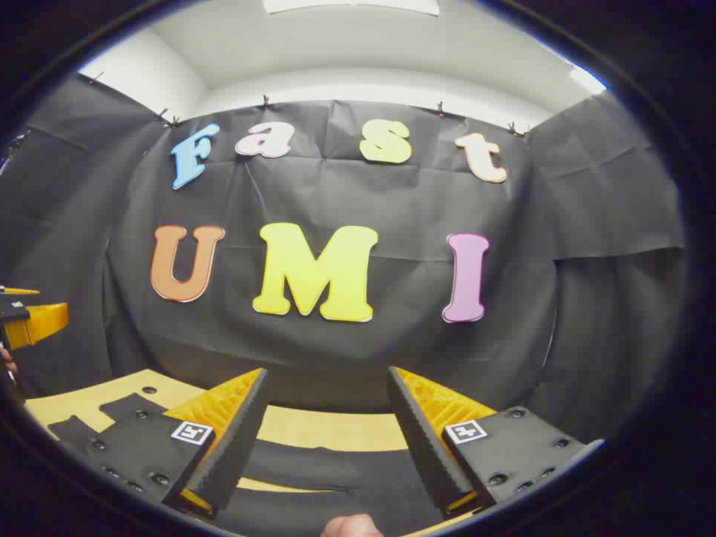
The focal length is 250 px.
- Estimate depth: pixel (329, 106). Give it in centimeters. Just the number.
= 75.3
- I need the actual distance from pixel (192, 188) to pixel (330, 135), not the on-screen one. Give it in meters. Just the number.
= 0.541
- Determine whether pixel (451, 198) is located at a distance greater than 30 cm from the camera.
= Yes
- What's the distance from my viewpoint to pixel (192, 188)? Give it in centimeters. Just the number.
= 64.4
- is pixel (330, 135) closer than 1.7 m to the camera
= Yes
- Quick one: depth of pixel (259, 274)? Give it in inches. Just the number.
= 24.9
